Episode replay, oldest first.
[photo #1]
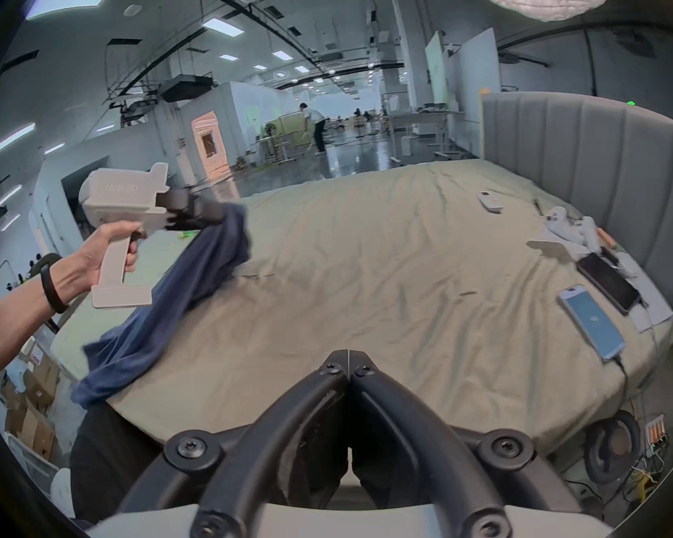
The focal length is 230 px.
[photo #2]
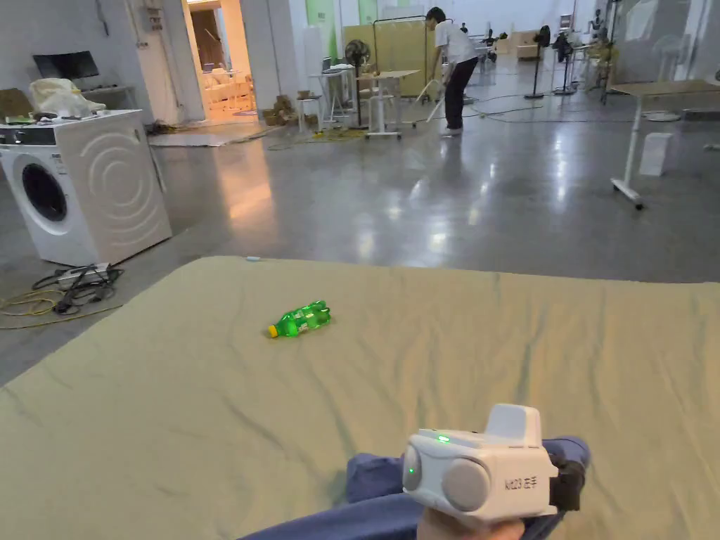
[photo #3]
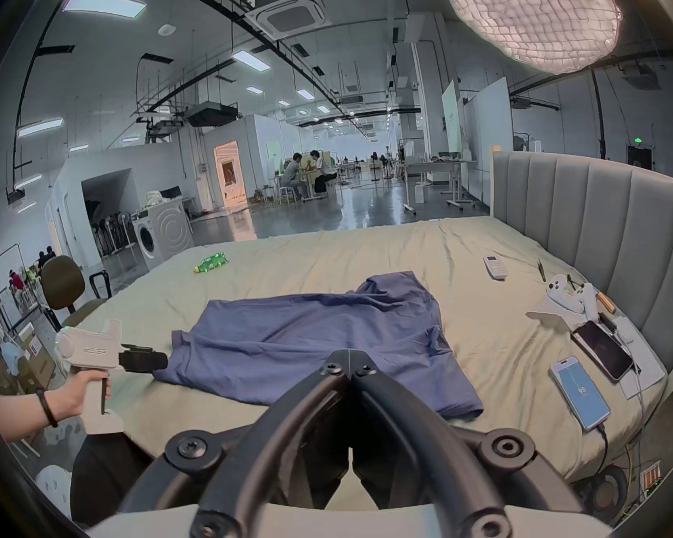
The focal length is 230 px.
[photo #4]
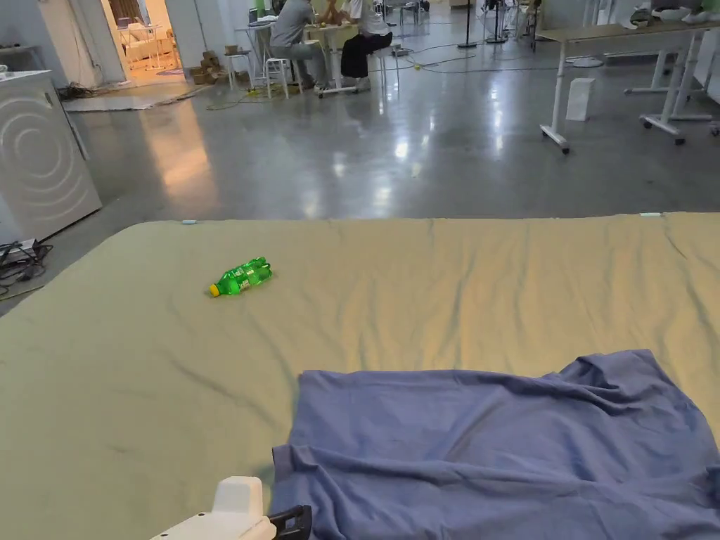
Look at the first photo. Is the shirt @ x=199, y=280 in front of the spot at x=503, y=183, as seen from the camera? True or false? true
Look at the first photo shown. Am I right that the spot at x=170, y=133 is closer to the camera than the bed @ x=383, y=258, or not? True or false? false
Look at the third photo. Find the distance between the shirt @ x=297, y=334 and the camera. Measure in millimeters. 502 millimetres
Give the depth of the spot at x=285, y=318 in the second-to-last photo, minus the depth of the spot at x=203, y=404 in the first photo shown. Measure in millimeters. 291 millimetres
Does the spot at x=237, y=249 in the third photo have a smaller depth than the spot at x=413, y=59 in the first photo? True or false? true
